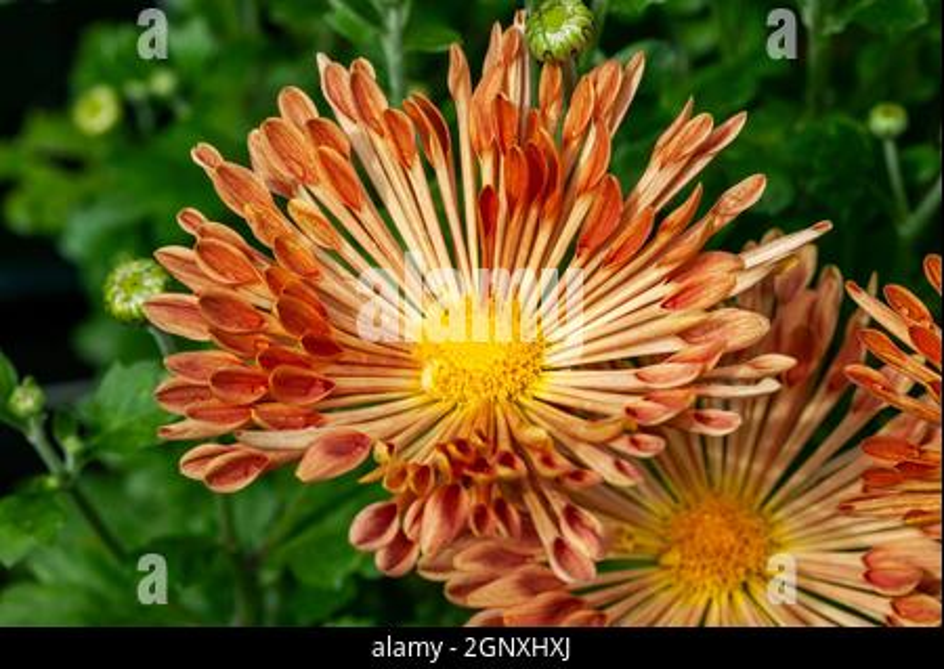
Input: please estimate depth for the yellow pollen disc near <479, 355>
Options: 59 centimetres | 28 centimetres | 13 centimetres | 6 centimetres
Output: 28 centimetres
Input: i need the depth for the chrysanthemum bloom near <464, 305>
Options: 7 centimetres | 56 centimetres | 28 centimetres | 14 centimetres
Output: 28 centimetres
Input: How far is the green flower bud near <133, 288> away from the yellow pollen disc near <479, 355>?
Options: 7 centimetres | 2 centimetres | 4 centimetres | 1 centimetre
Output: 4 centimetres
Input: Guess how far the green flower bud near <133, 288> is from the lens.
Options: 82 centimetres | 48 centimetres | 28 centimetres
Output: 28 centimetres
